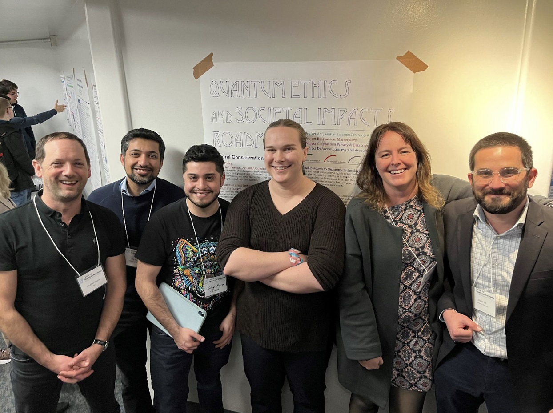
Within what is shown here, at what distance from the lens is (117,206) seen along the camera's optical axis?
1.95 m

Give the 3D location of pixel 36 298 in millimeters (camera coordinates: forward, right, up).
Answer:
(1505, -1047, -403)

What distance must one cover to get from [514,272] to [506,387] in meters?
0.49

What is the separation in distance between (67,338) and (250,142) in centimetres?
135

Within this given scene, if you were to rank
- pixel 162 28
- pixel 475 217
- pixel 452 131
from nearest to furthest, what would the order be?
pixel 475 217 < pixel 452 131 < pixel 162 28

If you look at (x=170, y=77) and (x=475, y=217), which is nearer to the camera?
(x=475, y=217)

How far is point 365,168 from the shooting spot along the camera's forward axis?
1.62m

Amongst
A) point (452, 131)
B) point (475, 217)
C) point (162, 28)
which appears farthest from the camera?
point (162, 28)

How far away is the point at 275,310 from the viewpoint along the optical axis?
5.36ft

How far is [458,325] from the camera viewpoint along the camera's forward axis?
1.42 metres

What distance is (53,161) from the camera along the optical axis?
1502mm

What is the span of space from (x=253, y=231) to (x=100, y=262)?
745 mm

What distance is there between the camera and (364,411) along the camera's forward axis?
178cm

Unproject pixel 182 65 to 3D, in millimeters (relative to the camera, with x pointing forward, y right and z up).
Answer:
(2043, -557, 836)

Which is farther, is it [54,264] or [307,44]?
[307,44]

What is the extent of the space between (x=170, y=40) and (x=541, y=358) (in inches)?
93.6

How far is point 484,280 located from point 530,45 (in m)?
1.05

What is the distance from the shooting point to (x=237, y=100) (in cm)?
200

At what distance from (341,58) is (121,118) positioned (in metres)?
1.42

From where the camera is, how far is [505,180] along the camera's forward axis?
49.9 inches

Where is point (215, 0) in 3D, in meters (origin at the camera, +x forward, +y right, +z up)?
(1.88, -0.33, 1.12)

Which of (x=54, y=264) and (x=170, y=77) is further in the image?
(x=170, y=77)

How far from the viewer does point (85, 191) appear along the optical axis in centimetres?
555
